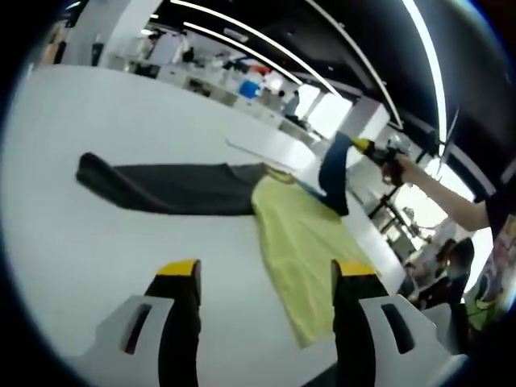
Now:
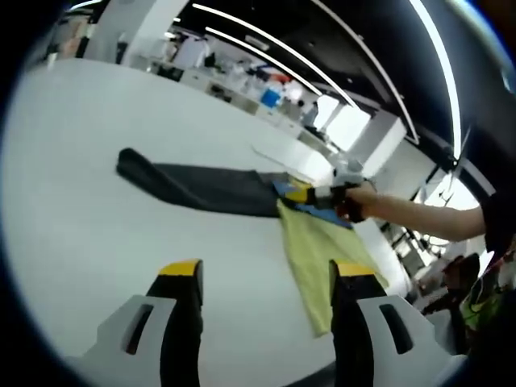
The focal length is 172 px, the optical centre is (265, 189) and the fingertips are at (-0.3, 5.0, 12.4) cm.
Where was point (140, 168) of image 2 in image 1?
[100, 174]
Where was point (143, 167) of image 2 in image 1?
[102, 172]
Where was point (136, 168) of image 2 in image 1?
[96, 174]
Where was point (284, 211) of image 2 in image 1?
[260, 207]
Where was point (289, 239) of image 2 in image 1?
[265, 236]
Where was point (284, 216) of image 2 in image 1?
[260, 212]
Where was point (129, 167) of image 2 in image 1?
[89, 173]
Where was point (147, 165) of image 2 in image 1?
[106, 170]
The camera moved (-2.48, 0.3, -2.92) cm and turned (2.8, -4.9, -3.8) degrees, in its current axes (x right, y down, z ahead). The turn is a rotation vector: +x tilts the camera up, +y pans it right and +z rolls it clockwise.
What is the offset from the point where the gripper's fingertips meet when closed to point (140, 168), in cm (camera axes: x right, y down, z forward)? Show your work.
In image 1: (100, 174)
Lens distortion: too large to triangulate
Depth by eye ≈ 20.7 cm
Right of the camera ≈ -18.7 cm
Down from the camera ≈ -3.1 cm
Offset = (right, down, depth) − fingertips = (-18.7, -3.1, 20.7) − (-0.3, 5.0, 12.4) = (-18.4, -8.1, 8.3) cm
If I closed now, would that point be between the fingertips? no
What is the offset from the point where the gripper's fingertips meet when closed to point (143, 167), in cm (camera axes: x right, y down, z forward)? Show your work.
In image 1: (102, 172)
Lens distortion: too large to triangulate
Depth by eye ≈ 20.9 cm
Right of the camera ≈ -18.3 cm
Down from the camera ≈ -3.4 cm
Offset = (right, down, depth) − fingertips = (-18.3, -3.4, 20.9) − (-0.3, 5.0, 12.4) = (-18.0, -8.4, 8.5) cm
If I closed now, would that point be between the fingertips? no
